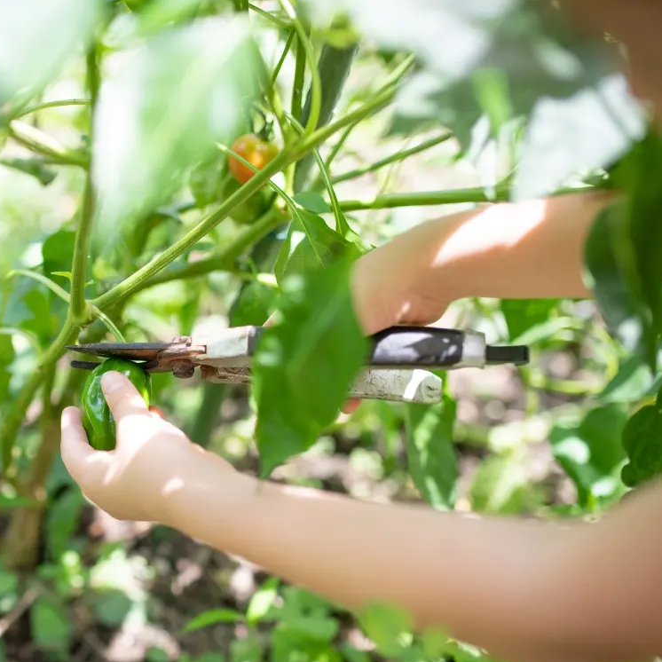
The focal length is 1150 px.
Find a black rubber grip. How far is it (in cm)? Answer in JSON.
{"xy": [417, 348], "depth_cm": 45.5}
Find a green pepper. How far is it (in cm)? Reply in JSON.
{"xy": [99, 404], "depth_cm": 52.0}
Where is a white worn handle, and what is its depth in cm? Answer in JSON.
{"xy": [362, 383], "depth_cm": 51.5}
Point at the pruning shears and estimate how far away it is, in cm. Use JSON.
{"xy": [373, 382], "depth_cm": 51.6}
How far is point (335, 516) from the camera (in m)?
0.409
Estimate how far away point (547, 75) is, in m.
0.369
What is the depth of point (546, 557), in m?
0.378
